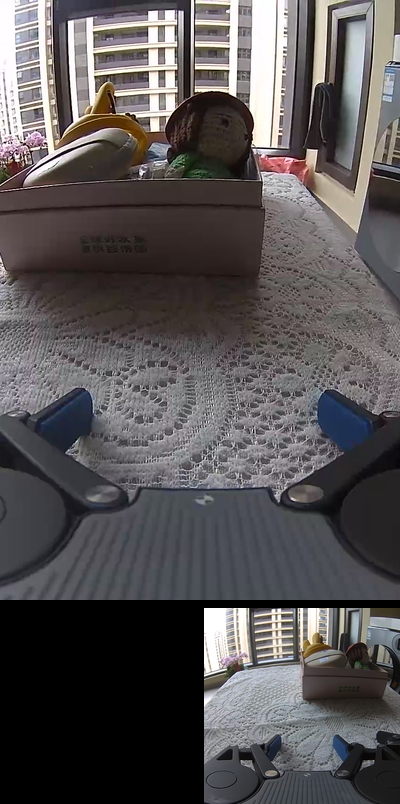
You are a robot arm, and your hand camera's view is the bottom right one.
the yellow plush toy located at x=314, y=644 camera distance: 0.292 meters
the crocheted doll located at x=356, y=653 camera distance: 0.264 meters
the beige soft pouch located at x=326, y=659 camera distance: 0.234 meters
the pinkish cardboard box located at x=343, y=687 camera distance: 0.233 meters
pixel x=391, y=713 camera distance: 0.200 meters
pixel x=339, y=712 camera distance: 0.213 meters
